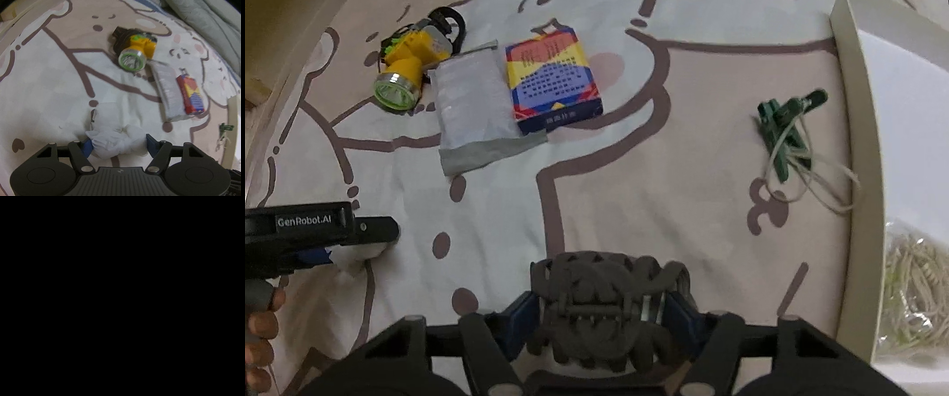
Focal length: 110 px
So how far away from us is the cartoon bedsheet near (45, 90) in this picture?
(A) 15 centimetres
(B) 7 centimetres
(C) 31 centimetres
(D) 67 centimetres
=> (A) 15 centimetres
Point (114, 108) is how far from the camera?
(A) 35 centimetres
(B) 75 centimetres
(C) 16 centimetres
(D) 162 centimetres
=> (C) 16 centimetres
is point (108, 21) further away than 40 centimetres from cam
(A) Yes
(B) No
=> (B) No
Looking at this photo, what's the depth of the crumpled white tissue wad near (114, 135)?
(A) 9 centimetres
(B) 13 centimetres
(C) 19 centimetres
(D) 28 centimetres
=> (B) 13 centimetres
Which is nearest the camera out of point (201, 137) and point (158, 161)?
(A) point (158, 161)
(B) point (201, 137)
=> (A) point (158, 161)
Guess how far point (75, 143) is from the lens.
(A) 10 centimetres
(B) 6 centimetres
(C) 29 centimetres
(D) 17 centimetres
=> (A) 10 centimetres
Can you estimate how far the crumpled white tissue wad near (114, 135) is from point (201, 142)?
(A) 14 centimetres
(B) 22 centimetres
=> (B) 22 centimetres
What is the depth value of point (201, 142)?
(A) 33 centimetres
(B) 21 centimetres
=> (B) 21 centimetres
